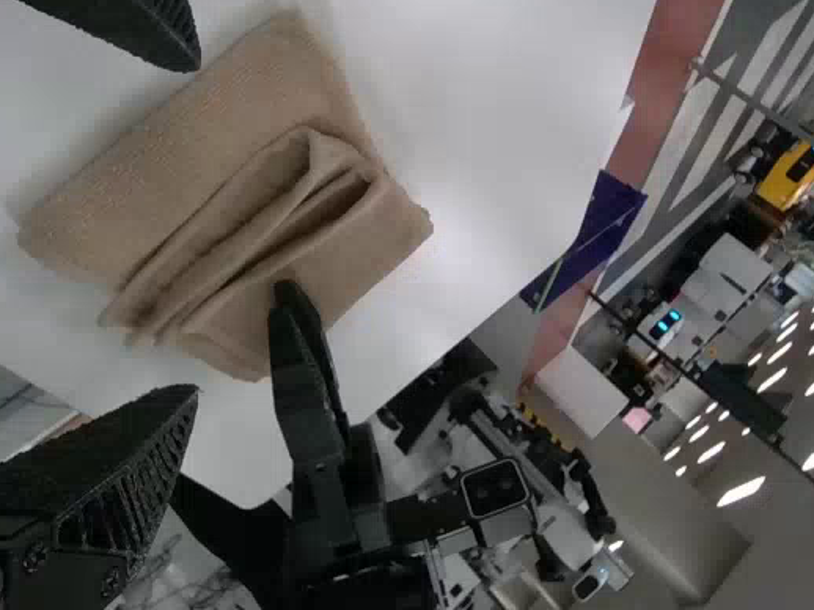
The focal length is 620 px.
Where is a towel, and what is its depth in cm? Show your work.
Pixel: (195, 202)
Edge pixels: (109, 323), (360, 121)
Size in pixels = sqrt((360 - 109)^2 + (323 - 121)^2) = 322 px
True size: about 18.8 cm
Depth = focal length * true size / size in pixels = 620 * 18.8 / 322 = 36.2 cm
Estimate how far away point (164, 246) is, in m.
0.349
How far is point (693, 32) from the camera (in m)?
3.279
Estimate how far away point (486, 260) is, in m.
0.752
